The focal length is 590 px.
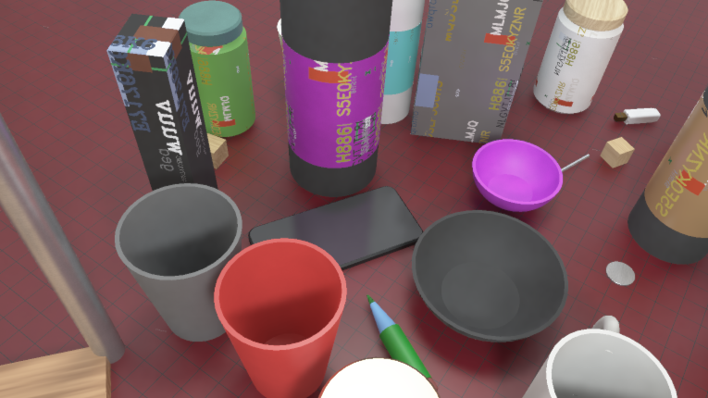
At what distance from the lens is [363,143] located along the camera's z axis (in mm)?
535

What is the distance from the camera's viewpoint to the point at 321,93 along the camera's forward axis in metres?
0.48

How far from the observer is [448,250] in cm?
51.9

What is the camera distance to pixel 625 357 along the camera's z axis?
37.1 centimetres

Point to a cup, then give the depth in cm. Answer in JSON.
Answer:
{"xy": [180, 247], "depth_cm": 47.1}

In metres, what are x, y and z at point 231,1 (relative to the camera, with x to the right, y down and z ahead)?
(-0.163, -0.263, 0.799)

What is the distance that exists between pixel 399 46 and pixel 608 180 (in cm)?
25.4

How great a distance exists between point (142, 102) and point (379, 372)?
9.65 inches

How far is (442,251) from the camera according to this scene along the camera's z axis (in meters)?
0.52

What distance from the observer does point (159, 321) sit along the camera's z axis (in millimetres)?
479

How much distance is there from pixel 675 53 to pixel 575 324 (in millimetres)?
462

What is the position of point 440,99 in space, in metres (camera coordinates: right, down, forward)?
(0.087, -0.100, 0.599)

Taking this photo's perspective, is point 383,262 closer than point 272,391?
No

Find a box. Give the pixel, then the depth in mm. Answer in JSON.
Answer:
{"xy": [163, 100], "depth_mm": 414}

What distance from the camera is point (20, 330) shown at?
46.9 centimetres

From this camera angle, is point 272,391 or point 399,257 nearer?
point 272,391

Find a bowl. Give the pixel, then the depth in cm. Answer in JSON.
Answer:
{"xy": [490, 276], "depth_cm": 51.6}

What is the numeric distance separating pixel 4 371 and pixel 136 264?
12.7 cm

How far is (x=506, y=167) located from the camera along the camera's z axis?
1.970ft

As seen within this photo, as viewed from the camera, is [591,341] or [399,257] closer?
[591,341]
